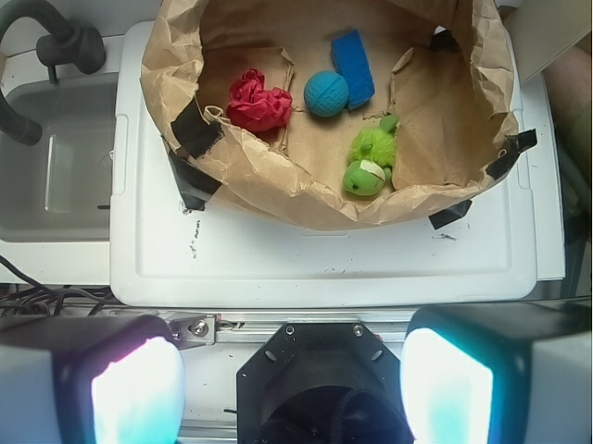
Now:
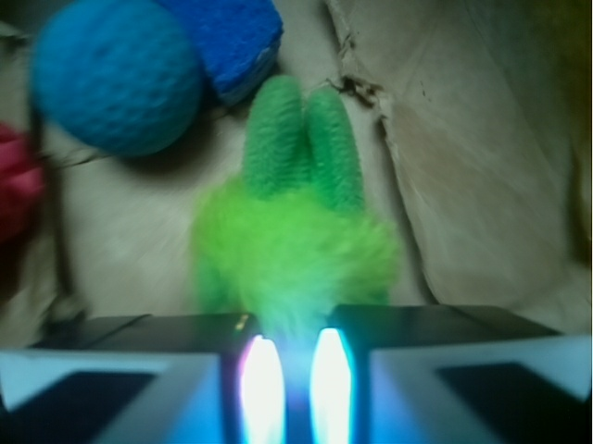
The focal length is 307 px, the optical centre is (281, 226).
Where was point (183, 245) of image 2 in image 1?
[321, 147]
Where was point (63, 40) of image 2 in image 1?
[322, 83]
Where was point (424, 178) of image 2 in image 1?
[400, 151]
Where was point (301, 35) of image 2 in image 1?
[379, 93]
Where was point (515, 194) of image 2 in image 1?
[430, 167]
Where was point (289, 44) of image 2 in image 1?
[374, 95]
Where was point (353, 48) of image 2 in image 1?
[394, 104]
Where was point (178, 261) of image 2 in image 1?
[318, 151]
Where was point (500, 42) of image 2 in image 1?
[447, 115]
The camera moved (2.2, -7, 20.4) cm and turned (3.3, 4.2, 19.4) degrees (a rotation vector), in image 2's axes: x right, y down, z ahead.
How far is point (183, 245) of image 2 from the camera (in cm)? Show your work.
Same point in image 1: (321, 147)
Lens distortion: small
Corrected for the turn = (321, 147) rotated by (-3.3, -4.2, -19.4) degrees = (273, 161)
Shift in x = 273 - 183 = 90 px
Pixels from centre = 273 - 281 = -8 px
Depth = (focal length * move right - pixels from centre * move ahead) / shift = (307 * 2.2 - (-8) * 20.4) / 90 = (675.4 - (-163.2)) / 90 = 838.6 / 90 = 9.3 cm
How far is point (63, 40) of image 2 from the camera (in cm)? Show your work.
Same point in image 1: (322, 83)
Lens distortion: too large to triangulate
Estimated depth ~ 5.8 cm
